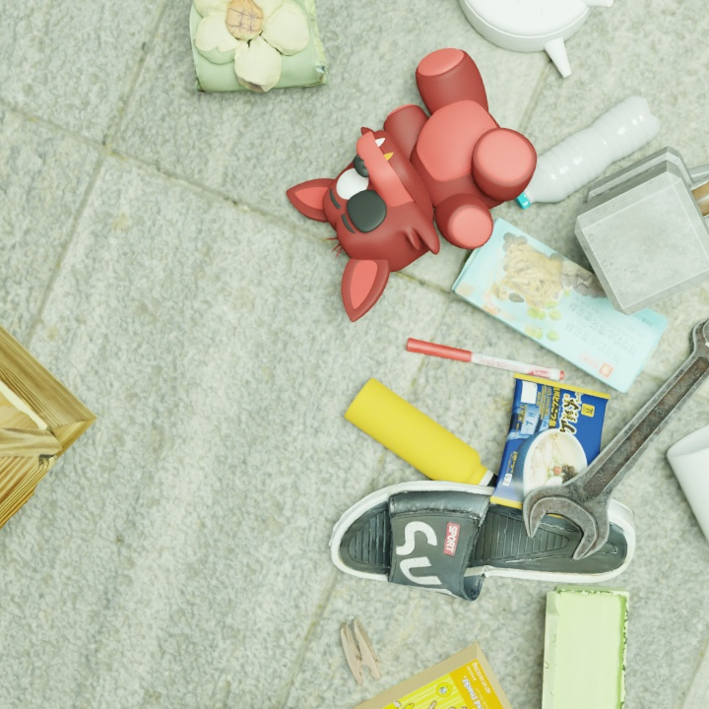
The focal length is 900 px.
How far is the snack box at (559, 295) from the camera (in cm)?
78.0
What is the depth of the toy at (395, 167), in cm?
74.5
